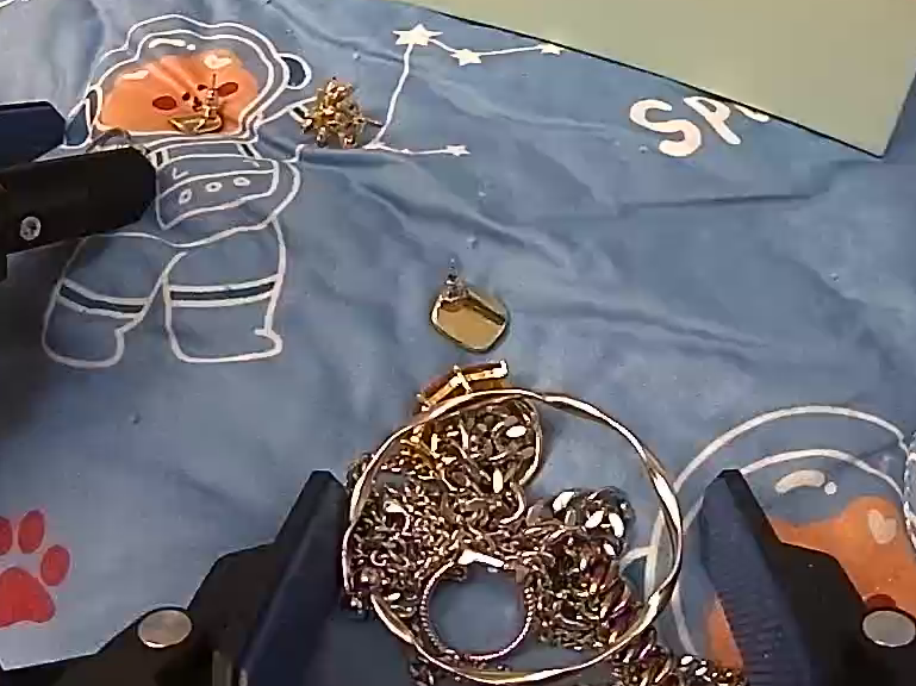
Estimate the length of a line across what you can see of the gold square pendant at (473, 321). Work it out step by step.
Actual size ≈ 1.6 cm
Endpoints: (437, 292), (499, 342)
Size in pixels = √((499 − 437)² + (342 − 292)²) = 80 px
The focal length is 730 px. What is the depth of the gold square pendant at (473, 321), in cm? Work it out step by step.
Depth = focal length × actual size / size in pixels = 730 × 1.6 / 80 = 14.6 cm
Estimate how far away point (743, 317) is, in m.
0.146
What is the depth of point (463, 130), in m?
0.177
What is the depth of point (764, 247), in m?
0.158
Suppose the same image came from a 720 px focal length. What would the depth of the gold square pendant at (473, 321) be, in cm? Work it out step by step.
Depth = focal length × actual size / size in pixels = 720 × 1.6 / 80 = 14.4 cm
